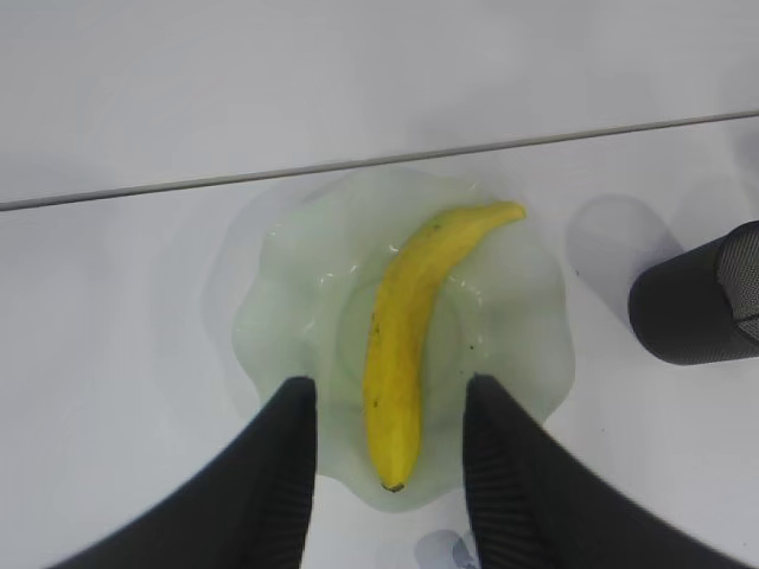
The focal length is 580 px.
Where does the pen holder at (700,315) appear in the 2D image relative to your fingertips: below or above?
above
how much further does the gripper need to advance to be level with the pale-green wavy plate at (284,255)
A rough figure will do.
264 mm
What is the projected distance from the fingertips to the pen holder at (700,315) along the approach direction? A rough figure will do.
232 mm
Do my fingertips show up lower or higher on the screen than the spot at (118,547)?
higher
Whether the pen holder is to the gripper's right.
yes
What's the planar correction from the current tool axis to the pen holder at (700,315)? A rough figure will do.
196 mm to the right, 88 mm down
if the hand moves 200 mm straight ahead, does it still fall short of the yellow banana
yes
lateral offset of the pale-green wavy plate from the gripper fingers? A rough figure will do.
69 mm to the left
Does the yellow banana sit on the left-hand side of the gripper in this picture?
no
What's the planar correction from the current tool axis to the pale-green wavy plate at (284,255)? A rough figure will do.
69 mm to the left, 60 mm down
